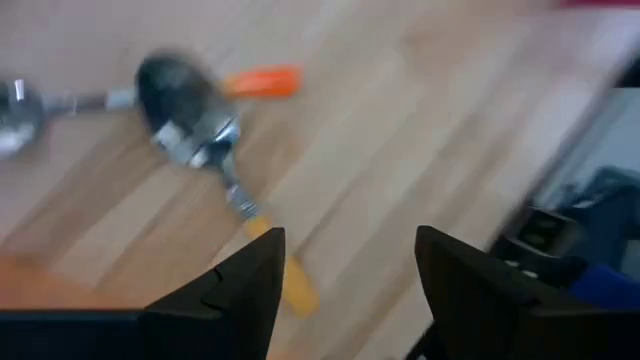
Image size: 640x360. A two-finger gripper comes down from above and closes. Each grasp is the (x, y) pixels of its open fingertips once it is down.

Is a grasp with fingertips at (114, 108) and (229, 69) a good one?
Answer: Yes

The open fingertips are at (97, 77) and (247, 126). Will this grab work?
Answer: No

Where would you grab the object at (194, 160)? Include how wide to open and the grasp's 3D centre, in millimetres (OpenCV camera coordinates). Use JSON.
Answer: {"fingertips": [[115, 144], [239, 69]], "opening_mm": 72, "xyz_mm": [-72, -40, 164]}

